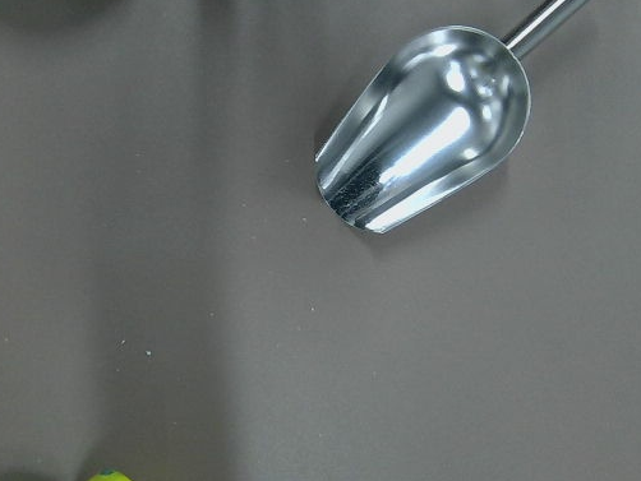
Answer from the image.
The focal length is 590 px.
Q1. Say the depth of the surface at (261, 230).
A1. Around 409mm.

Q2. What distance separates the surface at (567, 1) from the camera?
A2. I'd say 370mm.

Q3. Is the surface at (24, 282) at less than 500mm from the camera? True or false?
A3. true

Q4. What's the range from the camera to the surface at (134, 267)?
A4. Depth: 406mm.

Q5. Give the depth of the surface at (52, 101) relative to the camera.
A5. Looks like 406mm.

Q6. Can you measure the surface at (134, 267) to the surface at (316, 435)?
A6. About 171mm.

Q7. I'd like the distance from the camera to the surface at (316, 435).
A7. 408mm from the camera.

